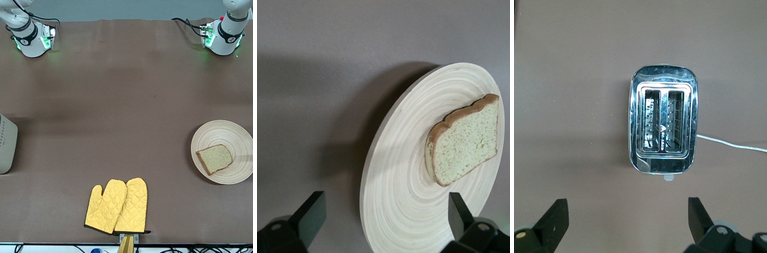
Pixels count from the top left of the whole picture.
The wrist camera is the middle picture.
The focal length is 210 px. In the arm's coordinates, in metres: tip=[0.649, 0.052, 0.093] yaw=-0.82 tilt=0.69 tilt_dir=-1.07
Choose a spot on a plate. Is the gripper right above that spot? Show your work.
Plate: at (404, 182)
Spot straight below the gripper: (338, 165)
Gap right in the image ≈ 0.084 m
Gap up in the image ≈ -0.046 m
Image right, in the arm's axes = (cos(yaw), sin(yaw)) = (cos(-0.82), sin(-0.82)) = (0.682, -0.731)
Image up, in the arm's axes = (-sin(yaw), cos(yaw)) = (0.731, 0.682)
Move = gap right × image right + gap up × image up = 0.084 × (0.682, -0.731) + (-0.046) × (0.731, 0.682) = (0.024, -0.093) m
Goal = tip + move = (0.649, 0.052) + (0.024, -0.093) = (0.673, -0.041) m
Length of the move = √(0.024² + (-0.093)²) = 0.096 m
Lined up (within 0.02 m)? 0.096 ≥ 0.02, so no
